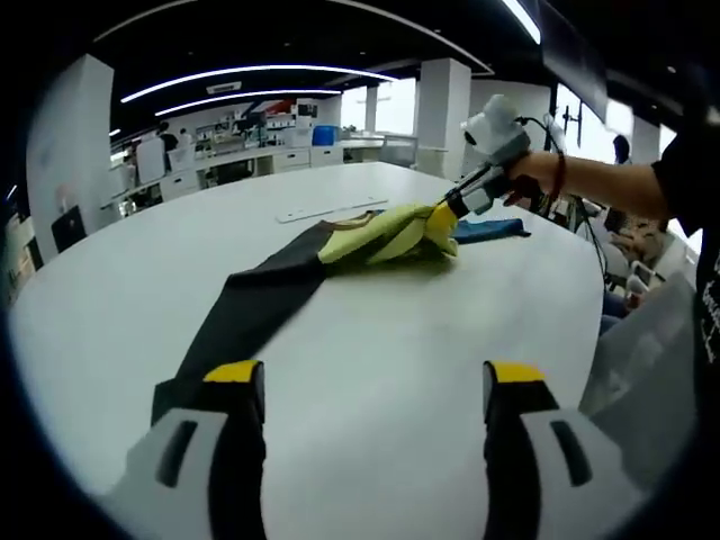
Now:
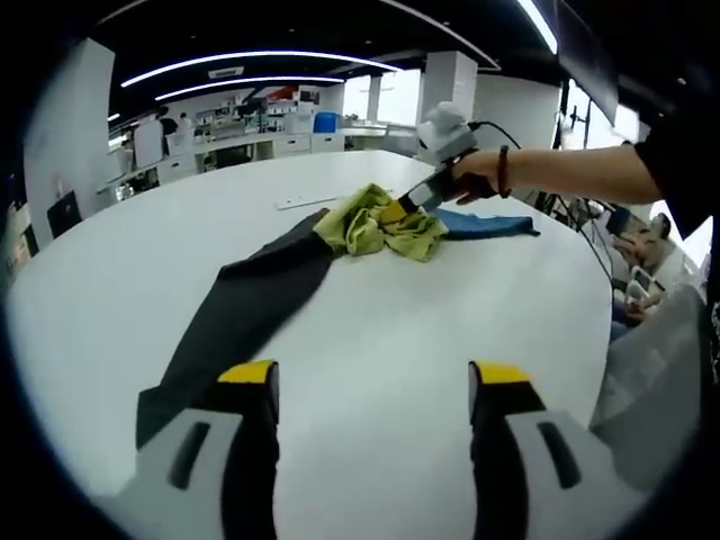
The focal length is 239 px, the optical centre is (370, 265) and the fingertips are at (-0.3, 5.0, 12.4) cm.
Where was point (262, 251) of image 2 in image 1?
[268, 262]
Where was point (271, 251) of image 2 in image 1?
[276, 262]
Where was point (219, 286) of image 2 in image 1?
[228, 293]
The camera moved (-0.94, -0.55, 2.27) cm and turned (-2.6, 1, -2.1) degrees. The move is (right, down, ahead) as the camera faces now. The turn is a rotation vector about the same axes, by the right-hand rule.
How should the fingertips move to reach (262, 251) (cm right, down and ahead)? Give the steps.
Match in image 1: (268, 262)
Lens distortion: small
With the camera's turn undone = (268, 262) rotated by (2.6, -1, 2.1) degrees = (263, 247)
Shift in y = 247 - 251 = -4 px, too small to triangulate
Depth by eye ≈ 30.4 cm
Right of the camera ≈ -14.8 cm
Down from the camera ≈ -1.9 cm
From the fingertips = (right, down, depth) - fingertips = (-14.8, -1.9, 30.4) - (-0.3, 5.0, 12.4) = (-14.5, -6.9, 18.0) cm
Is that point where the fingertips would close? no
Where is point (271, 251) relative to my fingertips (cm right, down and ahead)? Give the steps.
Match in image 1: (276, 262)
Lens distortion: small
With the camera's turn undone = (276, 262) rotated by (2.6, -1, 2.1) degrees = (271, 248)
Shift in y = 248 - 251 = -3 px, too small to triangulate
Depth by eye ≈ 28.0 cm
Right of the camera ≈ -12.4 cm
Down from the camera ≈ -1.7 cm
From the fingertips = (right, down, depth) - fingertips = (-12.4, -1.7, 28.0) - (-0.3, 5.0, 12.4) = (-12.1, -6.7, 15.6) cm
Is that point where the fingertips would close? no
